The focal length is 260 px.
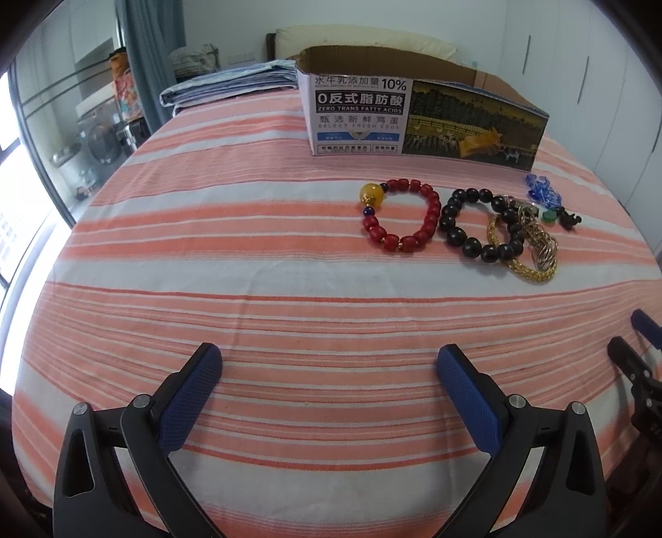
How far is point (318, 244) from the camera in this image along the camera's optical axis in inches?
5.99

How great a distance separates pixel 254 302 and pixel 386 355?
0.072 metres

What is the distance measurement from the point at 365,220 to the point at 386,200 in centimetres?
3.6

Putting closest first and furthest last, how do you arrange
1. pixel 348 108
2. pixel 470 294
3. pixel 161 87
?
pixel 470 294
pixel 348 108
pixel 161 87

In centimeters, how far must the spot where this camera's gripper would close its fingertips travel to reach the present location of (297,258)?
5.0

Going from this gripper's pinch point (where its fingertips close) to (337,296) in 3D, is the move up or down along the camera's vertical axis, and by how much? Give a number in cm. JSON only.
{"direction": "up", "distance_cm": 2.3}

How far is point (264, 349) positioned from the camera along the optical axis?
0.113 meters

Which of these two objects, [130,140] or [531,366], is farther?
[130,140]

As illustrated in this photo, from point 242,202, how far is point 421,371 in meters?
0.163

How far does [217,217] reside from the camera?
17.1cm

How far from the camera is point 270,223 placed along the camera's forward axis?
165 millimetres

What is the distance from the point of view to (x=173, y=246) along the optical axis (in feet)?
0.507

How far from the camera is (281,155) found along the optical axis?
224mm

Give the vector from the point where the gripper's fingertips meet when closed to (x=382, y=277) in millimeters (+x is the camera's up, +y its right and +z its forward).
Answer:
(33, 30, 8)

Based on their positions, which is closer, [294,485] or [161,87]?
[294,485]

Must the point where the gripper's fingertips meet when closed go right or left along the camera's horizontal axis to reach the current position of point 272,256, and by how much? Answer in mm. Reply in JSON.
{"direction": "left", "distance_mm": 33}

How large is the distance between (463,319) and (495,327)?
0.021 meters

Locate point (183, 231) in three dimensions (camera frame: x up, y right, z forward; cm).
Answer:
(3.1, -10.7, 16.3)

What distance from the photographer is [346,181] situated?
193 mm

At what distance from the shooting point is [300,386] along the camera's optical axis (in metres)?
0.103

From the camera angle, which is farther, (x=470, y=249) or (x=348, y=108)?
(x=348, y=108)

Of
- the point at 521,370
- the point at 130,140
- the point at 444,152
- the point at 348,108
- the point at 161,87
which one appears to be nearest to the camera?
the point at 521,370

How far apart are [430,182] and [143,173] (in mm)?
313

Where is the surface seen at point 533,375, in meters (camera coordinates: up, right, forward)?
(-0.055, 0.111, 0.097)

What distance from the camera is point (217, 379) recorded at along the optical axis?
100mm

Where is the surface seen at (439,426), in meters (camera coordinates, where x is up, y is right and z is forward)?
(-0.067, 0.048, 0.089)

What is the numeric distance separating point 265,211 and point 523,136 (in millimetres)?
285
